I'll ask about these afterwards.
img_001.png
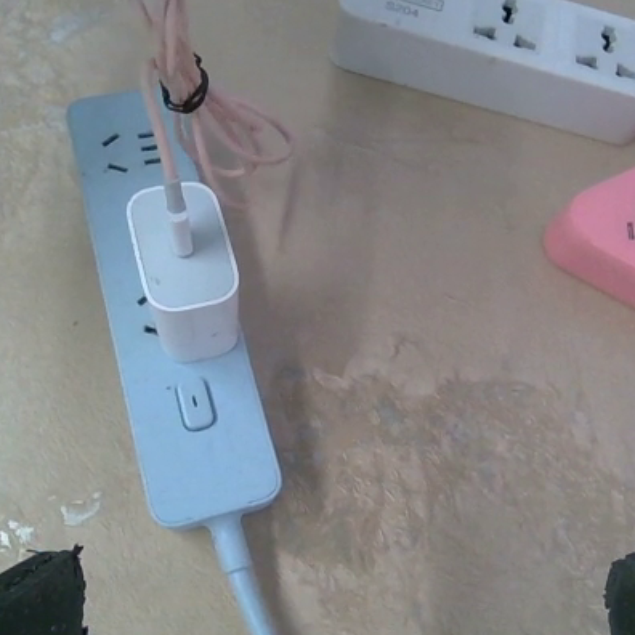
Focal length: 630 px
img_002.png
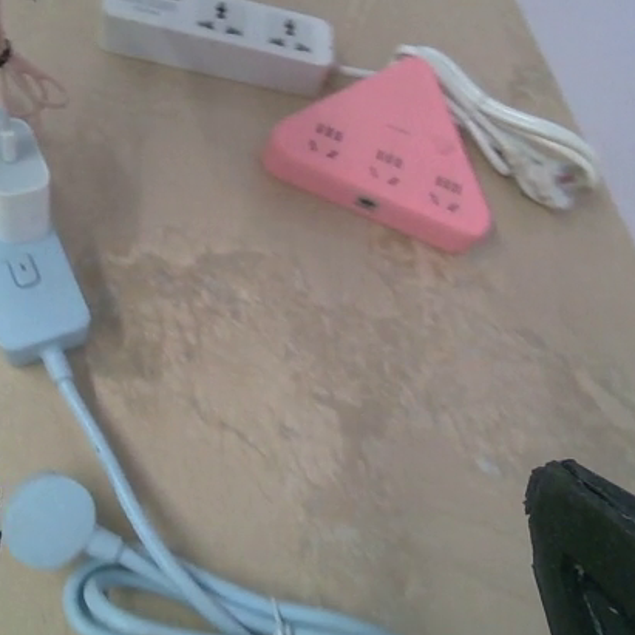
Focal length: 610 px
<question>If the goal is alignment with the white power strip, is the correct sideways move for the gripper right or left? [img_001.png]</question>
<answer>right</answer>
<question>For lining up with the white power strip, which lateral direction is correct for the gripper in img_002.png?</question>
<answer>left</answer>
